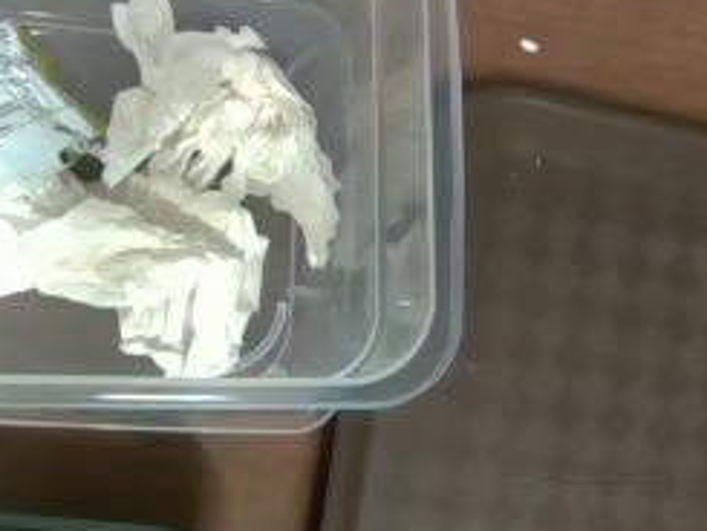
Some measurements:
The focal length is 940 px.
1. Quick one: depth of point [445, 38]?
21.8 centimetres
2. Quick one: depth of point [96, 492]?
27.6 centimetres
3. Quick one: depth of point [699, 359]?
33.8 centimetres
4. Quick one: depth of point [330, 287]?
28.0 centimetres
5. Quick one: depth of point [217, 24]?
28.4 centimetres
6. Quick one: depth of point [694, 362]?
33.7 centimetres
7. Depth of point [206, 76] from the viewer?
26.4 centimetres
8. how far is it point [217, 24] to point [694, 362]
19.4 centimetres
